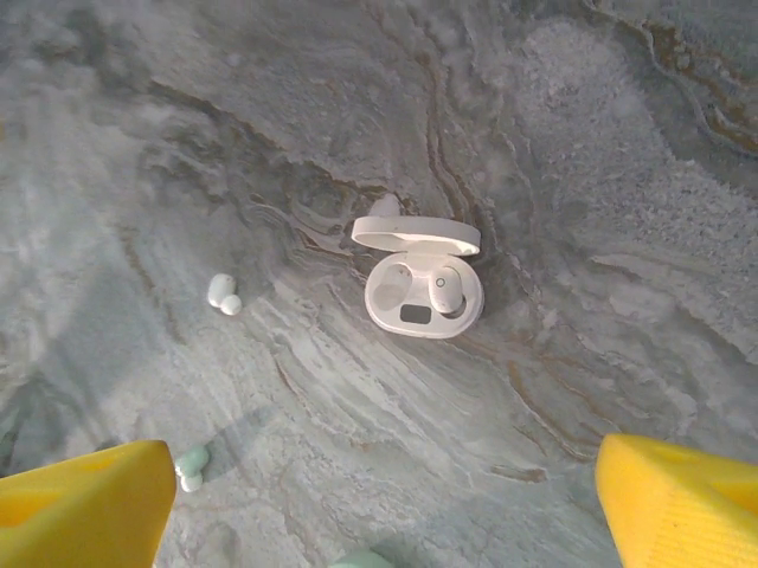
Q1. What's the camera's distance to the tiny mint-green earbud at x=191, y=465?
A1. 0.276 m

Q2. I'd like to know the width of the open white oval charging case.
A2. 0.054 m

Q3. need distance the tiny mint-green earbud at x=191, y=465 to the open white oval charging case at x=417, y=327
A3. 0.167 m

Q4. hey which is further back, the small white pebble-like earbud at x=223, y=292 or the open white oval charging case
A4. the small white pebble-like earbud

